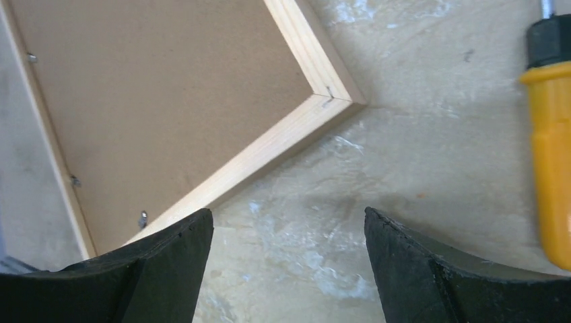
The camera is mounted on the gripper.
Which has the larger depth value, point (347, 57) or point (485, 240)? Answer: point (347, 57)
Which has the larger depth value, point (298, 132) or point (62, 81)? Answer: point (62, 81)
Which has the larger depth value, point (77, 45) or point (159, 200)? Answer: point (77, 45)
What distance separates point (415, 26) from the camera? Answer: 0.131 m
